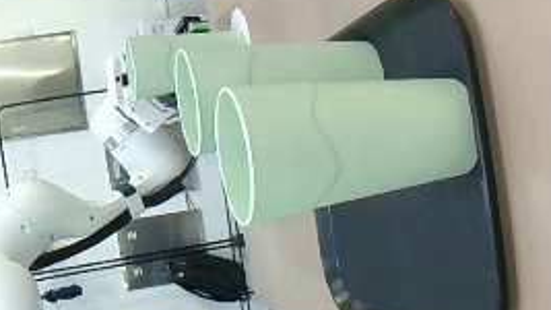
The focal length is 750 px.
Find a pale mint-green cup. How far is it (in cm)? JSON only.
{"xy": [302, 145], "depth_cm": 42.1}
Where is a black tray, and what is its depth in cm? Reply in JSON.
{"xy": [413, 255], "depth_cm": 58.3}
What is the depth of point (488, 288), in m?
0.475
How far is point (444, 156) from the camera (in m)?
0.452
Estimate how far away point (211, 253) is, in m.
4.263
